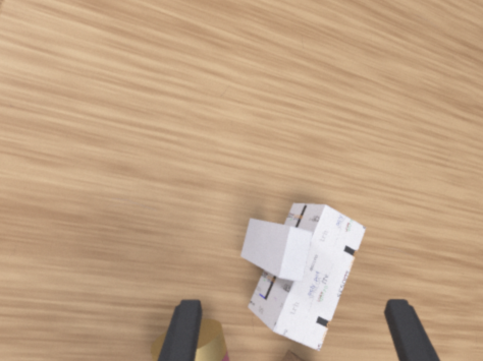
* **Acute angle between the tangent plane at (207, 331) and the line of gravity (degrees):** 0
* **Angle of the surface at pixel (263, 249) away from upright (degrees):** 0
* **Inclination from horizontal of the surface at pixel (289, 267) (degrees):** 0
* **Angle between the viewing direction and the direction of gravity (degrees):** 17
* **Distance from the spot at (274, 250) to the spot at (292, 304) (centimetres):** 4
